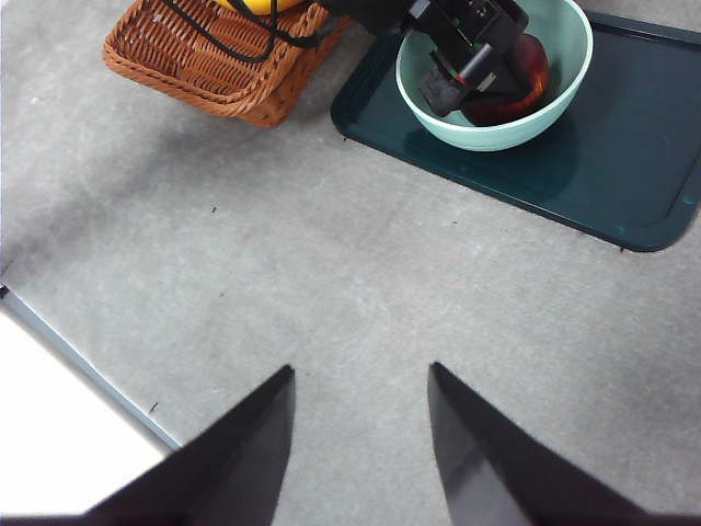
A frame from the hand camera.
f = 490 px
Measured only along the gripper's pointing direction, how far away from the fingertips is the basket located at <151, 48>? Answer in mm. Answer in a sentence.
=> The forward distance from the fingertips along the gripper's axis to the basket located at <151, 48> is 391 mm.
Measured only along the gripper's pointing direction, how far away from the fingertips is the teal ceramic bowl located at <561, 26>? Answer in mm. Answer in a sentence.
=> The forward distance from the fingertips along the gripper's axis to the teal ceramic bowl located at <561, 26> is 247 mm.
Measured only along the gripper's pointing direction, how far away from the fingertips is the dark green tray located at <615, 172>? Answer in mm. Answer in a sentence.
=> The forward distance from the fingertips along the gripper's axis to the dark green tray located at <615, 172> is 213 mm.
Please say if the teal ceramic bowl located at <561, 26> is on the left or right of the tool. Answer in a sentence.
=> In this image, the teal ceramic bowl located at <561, 26> sits on the gripper's right.
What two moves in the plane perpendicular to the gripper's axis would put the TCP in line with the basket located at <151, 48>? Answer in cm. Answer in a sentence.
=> It's 19.0 cm left and 8.9 cm up in the gripper's frame.
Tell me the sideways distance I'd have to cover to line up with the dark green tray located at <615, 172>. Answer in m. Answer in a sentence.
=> To line the gripper up with the dark green tray located at <615, 172>, it needs to move 0.163 m right.
